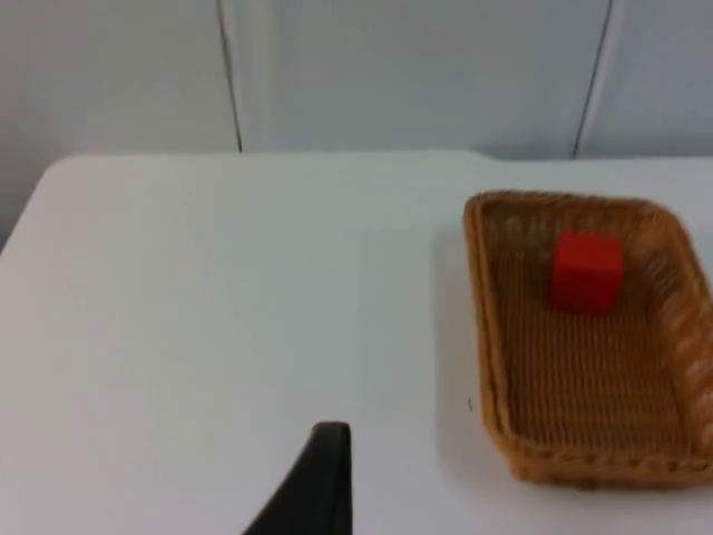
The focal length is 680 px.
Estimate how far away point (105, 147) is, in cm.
81.5
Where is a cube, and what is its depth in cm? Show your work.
Position in the image: (587, 271)
Endpoints: (583, 313), (591, 233)
Apparent size = √((591 − 583)² + (313 − 233)²) = 80 px
Actual size ≈ 6.9 cm
Depth = focal length × actual size ÷ apparent size = 680 × 6.9 ÷ 80 = 58.6 cm
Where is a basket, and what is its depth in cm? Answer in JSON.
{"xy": [579, 380], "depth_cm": 53.7}
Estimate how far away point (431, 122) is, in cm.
80.5
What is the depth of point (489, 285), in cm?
54.5
